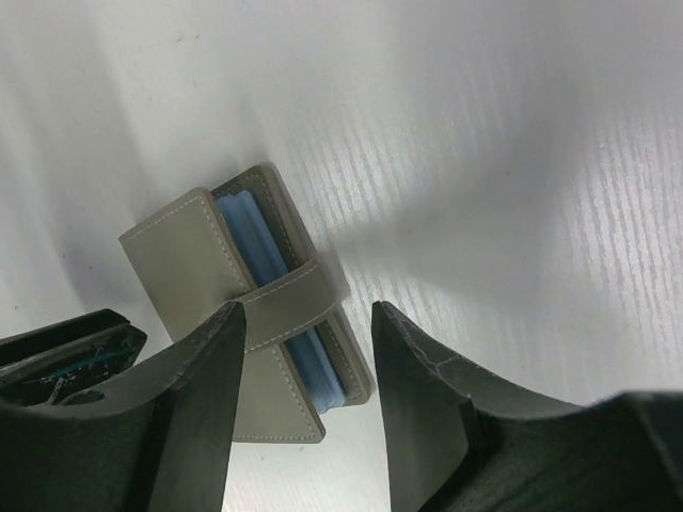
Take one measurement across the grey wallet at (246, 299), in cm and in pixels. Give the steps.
True size ~ 10.3 cm
Edges: (189, 192), (321, 439)
Apparent size = sqrt((321 - 189)**2 + (439 - 192)**2) = 280 px
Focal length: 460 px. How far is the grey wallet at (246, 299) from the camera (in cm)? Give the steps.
Depth = focal length * true size / apparent size = 460 * 10.3 / 280 = 16.9 cm
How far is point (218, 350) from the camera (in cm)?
10.4
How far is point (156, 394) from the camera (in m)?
0.07
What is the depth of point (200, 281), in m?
0.18
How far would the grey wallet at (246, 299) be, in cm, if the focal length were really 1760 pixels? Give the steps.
Depth = focal length * true size / apparent size = 1760 * 10.3 / 280 = 64.7 cm
